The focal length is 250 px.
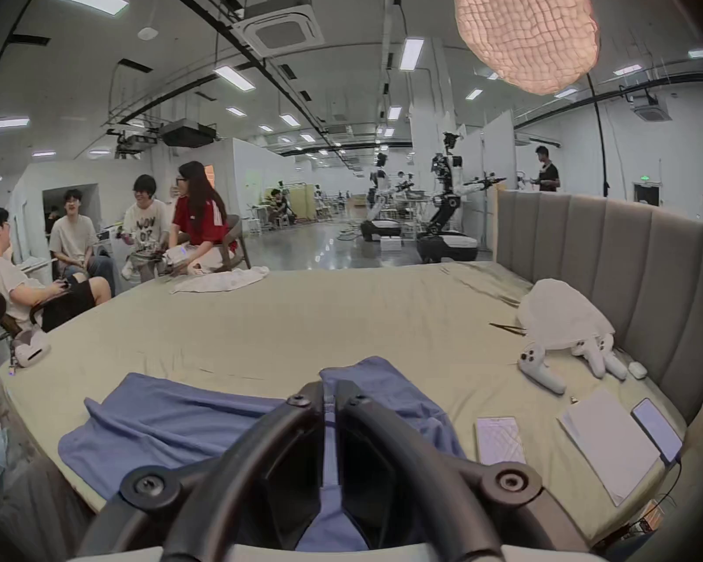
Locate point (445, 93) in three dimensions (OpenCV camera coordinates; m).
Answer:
(2.432, -4.594, 4.753)

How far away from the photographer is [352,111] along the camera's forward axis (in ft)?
22.14

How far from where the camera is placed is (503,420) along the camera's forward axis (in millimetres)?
313

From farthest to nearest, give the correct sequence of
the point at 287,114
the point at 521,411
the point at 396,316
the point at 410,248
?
the point at 287,114
the point at 410,248
the point at 396,316
the point at 521,411

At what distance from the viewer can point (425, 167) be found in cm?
538.7

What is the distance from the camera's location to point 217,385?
0.42 metres

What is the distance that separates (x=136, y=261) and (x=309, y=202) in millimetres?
5966

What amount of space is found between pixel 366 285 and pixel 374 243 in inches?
130.13

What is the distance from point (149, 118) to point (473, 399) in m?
8.68

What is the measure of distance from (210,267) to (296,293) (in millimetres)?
866

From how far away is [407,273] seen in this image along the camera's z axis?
104.8 centimetres

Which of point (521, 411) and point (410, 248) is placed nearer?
point (521, 411)

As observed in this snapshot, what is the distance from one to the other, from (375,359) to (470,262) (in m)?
0.85

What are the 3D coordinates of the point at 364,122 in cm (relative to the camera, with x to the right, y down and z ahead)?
(49.7, -501.6, 689.0)

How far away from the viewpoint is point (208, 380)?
432 millimetres

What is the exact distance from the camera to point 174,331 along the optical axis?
0.62 metres

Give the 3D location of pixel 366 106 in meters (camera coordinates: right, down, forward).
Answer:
(0.580, -5.489, 6.613)

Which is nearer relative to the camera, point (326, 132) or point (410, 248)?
point (410, 248)

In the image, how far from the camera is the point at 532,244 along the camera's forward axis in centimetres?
78.8

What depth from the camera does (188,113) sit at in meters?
5.11

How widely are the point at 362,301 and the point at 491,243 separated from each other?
119.94 inches

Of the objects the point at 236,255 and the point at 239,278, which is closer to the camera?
the point at 239,278

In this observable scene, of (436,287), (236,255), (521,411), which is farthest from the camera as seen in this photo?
(236,255)
